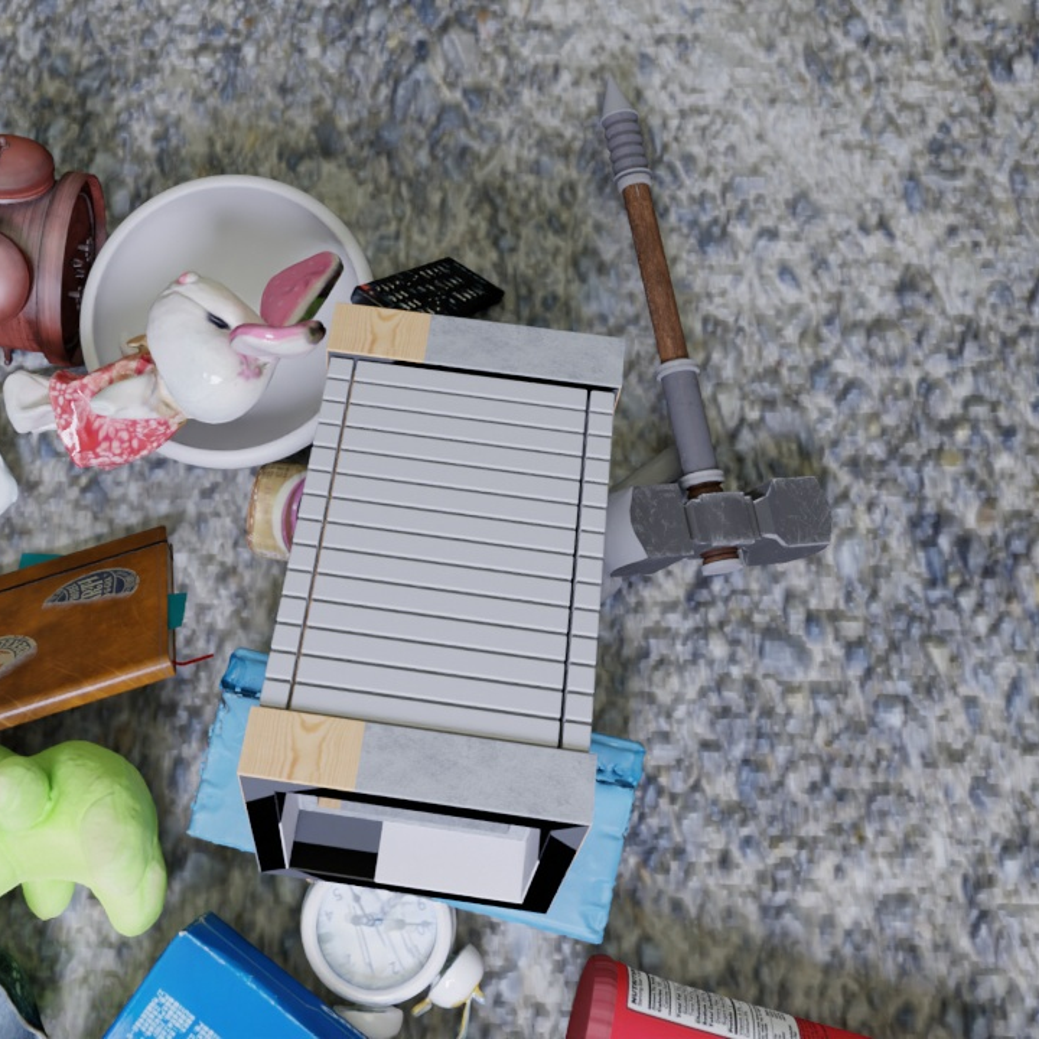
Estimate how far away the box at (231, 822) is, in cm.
73.2
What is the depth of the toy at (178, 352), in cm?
71.6
